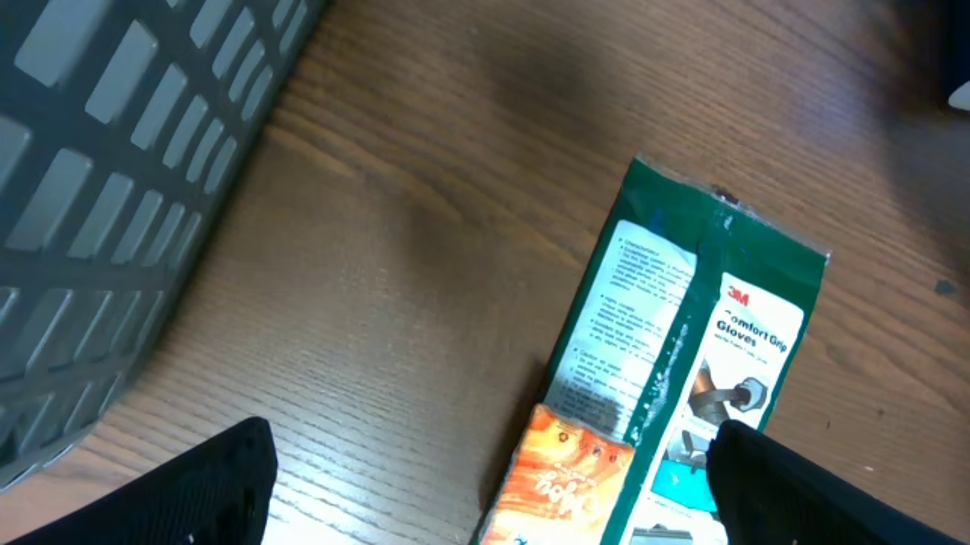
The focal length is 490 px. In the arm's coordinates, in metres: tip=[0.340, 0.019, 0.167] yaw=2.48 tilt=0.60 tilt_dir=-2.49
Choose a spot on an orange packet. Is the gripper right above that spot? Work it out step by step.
Orange packet: at (570, 464)
Where the gripper would land: (429, 374)
Error right in the image ≈ 0.065 m
Error up in the image ≈ -0.039 m
Image right, in the arm's axes = (cos(yaw), sin(yaw)) = (cos(2.48), sin(2.48)) = (-0.789, 0.614)
Image up, in the arm's axes = (-sin(yaw), cos(yaw)) = (-0.614, -0.789)
Move = error right × image right + error up × image up = 0.065 × (-0.789, 0.614) + (-0.039) × (-0.614, -0.789) = (-0.027, 0.071) m
Target = tip + move = (0.340, 0.019) + (-0.027, 0.071) = (0.313, 0.090) m
Distance to move = √((-0.027)² + 0.071²) = 0.076 m
Lined up (within 0.02 m)? 0.076 ≥ 0.02, so no
